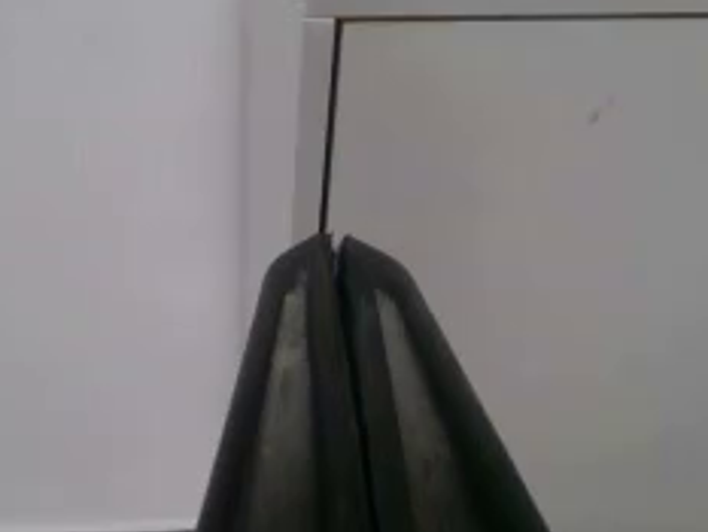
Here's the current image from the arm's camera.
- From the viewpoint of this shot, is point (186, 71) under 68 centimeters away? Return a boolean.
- True
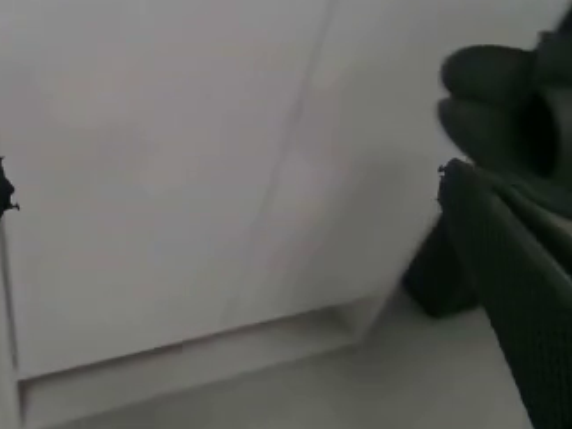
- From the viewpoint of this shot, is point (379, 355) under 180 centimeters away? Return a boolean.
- True
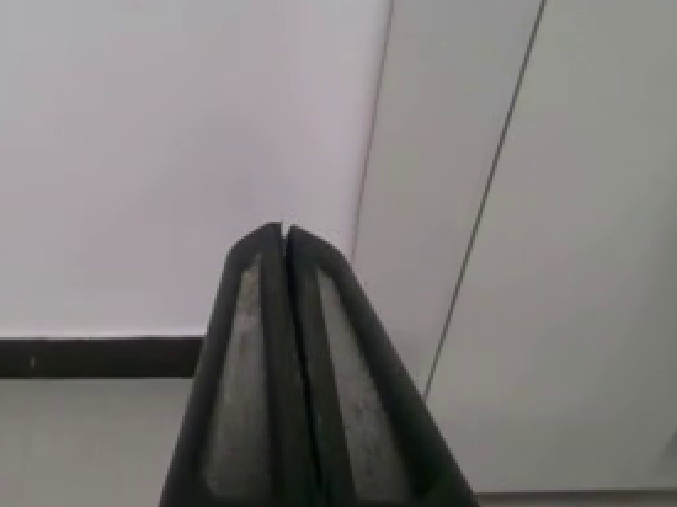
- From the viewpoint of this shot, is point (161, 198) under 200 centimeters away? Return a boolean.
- True
